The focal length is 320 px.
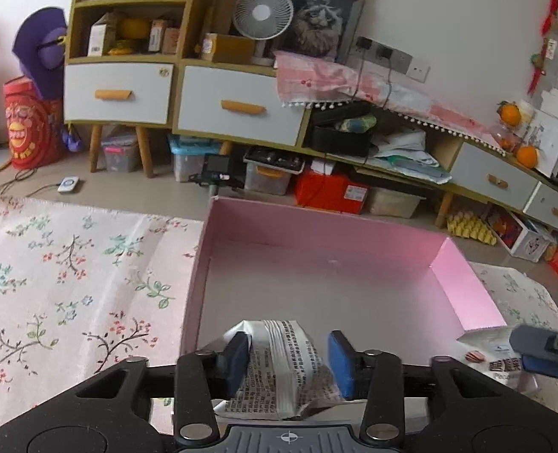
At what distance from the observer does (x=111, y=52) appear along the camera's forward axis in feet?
2.44

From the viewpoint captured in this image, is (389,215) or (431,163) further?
(389,215)

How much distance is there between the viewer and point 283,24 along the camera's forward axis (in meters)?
0.81

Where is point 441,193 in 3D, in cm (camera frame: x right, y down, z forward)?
(60.6, -13.9, 108.1)

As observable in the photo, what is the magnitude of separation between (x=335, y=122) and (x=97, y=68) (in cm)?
71.6

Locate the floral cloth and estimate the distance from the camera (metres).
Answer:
(55, 275), 0.211 metres

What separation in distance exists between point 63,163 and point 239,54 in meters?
0.73

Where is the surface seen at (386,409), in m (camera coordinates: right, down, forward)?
(0.025, 0.043, 0.063)

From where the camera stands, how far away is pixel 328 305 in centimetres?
24.8

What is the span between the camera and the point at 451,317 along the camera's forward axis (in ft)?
0.87

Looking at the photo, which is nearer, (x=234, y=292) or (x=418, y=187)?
(x=234, y=292)

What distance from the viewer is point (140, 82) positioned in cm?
77.1

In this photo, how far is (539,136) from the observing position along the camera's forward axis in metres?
0.99

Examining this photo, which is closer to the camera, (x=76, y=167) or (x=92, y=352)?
(x=92, y=352)

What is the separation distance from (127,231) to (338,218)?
19.6 cm

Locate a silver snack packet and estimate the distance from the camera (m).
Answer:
(285,368), 0.130 m

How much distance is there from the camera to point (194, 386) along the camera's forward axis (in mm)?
74

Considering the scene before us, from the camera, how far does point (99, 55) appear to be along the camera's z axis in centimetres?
73.0

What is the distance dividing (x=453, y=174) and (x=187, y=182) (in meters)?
0.90
